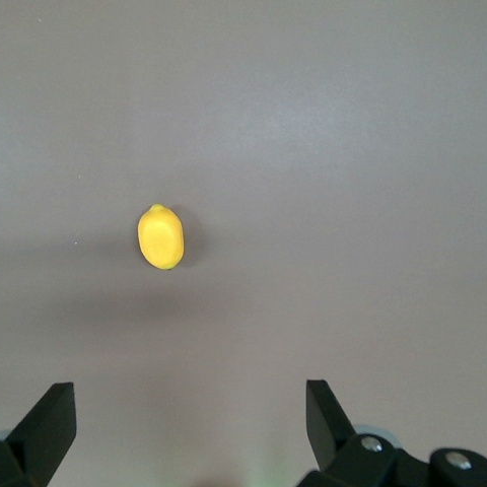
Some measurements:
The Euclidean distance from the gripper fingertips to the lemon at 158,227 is 37.2 cm.
